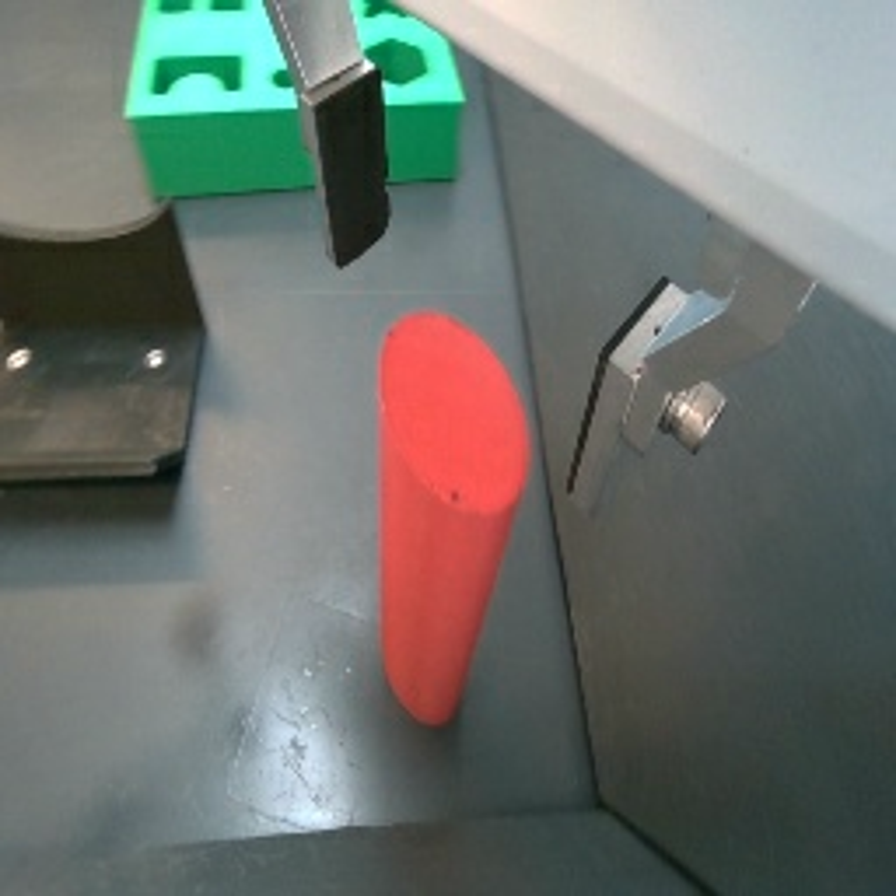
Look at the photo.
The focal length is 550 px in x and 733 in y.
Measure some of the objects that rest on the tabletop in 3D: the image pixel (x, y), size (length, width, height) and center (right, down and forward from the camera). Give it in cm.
red oval cylinder: [453, 418]; [5.1, 3.7, 15.2]; [-0.6, 3.5, 20.7] cm

